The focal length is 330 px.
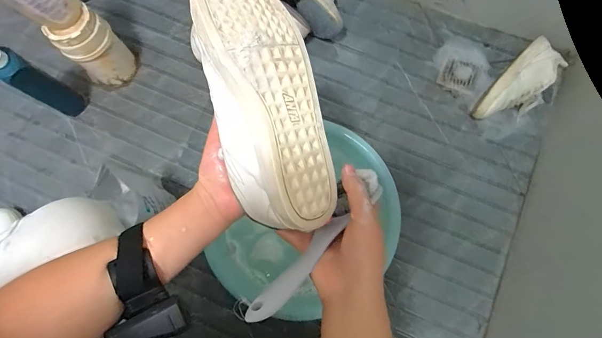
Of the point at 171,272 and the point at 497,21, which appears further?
the point at 497,21

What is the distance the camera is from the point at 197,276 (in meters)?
0.730

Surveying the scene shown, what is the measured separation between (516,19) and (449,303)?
0.693 metres

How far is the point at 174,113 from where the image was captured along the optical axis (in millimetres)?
816

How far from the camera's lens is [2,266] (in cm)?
31.4

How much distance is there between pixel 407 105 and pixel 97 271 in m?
0.736

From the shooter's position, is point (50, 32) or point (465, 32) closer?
point (50, 32)

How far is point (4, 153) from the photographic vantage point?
0.783 metres

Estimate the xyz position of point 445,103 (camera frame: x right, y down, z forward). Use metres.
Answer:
(0.361, -0.163, 0.812)

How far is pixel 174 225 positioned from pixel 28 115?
0.736 m

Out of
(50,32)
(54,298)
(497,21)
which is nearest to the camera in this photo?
(54,298)

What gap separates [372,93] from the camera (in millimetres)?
826

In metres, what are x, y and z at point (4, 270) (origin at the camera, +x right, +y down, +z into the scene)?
(-0.284, 0.097, 0.313)

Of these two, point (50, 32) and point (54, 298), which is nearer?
point (54, 298)

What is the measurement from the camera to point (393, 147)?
794mm

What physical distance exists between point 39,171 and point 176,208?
65.4 centimetres

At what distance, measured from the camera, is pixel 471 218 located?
2.430ft

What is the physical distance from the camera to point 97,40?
697 millimetres

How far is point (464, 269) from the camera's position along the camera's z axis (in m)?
0.718

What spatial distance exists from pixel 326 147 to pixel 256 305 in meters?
0.155

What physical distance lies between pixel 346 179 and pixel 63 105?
2.683 feet

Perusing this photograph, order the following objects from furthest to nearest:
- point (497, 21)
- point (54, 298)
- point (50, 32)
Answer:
1. point (497, 21)
2. point (50, 32)
3. point (54, 298)

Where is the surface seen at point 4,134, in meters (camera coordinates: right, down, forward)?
(-0.722, -0.084, 0.793)
